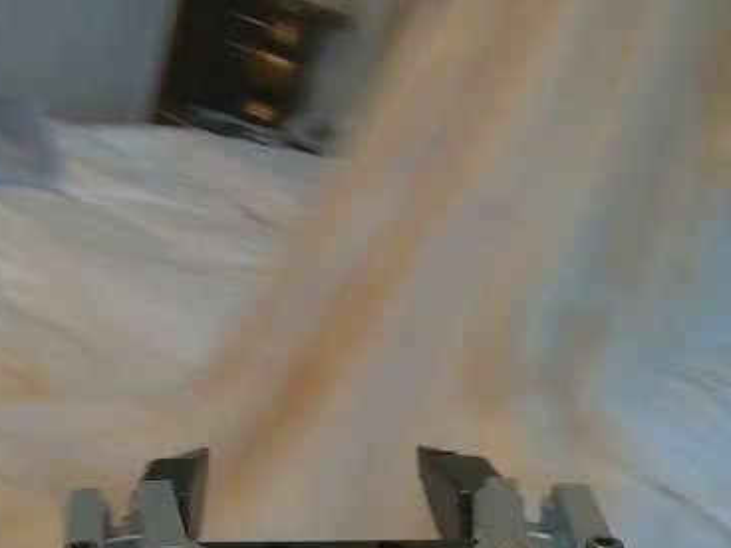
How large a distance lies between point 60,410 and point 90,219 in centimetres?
48.6

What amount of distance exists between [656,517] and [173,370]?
0.421 metres

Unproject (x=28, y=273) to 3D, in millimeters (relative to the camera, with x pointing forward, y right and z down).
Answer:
(726, -325, -1)

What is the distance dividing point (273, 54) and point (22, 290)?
210.7 cm

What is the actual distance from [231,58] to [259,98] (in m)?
1.096

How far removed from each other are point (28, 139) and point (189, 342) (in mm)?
653

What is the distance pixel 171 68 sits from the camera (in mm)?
3666

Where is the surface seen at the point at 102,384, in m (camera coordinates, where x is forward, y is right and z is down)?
(0.595, -0.206, 0.087)

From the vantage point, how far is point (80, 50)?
3483 mm

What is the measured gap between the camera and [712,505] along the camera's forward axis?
2.346ft

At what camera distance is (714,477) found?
2.516ft

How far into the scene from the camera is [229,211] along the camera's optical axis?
124.9 centimetres

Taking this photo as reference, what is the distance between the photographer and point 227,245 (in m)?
1.035

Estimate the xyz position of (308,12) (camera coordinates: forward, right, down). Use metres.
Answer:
(2.594, -0.189, -0.858)

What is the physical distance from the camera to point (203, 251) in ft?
3.247

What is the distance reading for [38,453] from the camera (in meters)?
0.471

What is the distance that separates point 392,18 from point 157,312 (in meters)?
2.090

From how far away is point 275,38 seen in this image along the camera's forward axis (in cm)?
268.6
